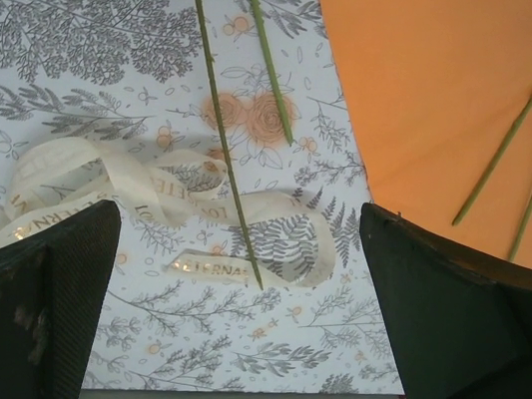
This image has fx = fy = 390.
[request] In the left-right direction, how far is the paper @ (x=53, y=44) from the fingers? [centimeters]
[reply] 12 cm to the left
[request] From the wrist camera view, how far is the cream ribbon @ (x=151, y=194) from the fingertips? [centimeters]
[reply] 13 cm
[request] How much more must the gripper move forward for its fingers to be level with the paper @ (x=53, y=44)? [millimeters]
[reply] 142 mm
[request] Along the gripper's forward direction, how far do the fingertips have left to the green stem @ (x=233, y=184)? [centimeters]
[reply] 10 cm
